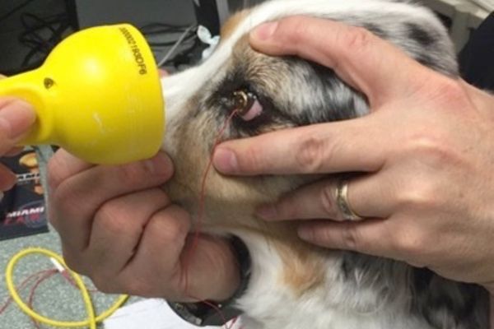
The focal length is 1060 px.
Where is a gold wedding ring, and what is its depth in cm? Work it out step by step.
Location: (345, 201)
Edges: (338, 180), (351, 220)
Apparent size = √((351 - 338)² + (220 - 180)²) = 42 px
Real size ≈ 2.1 cm
Depth = focal length × real size / apparent size = 1060 × 2.1 / 42 = 53.0 cm
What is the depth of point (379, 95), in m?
0.515
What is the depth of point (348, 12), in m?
0.560
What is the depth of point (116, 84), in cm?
46.5
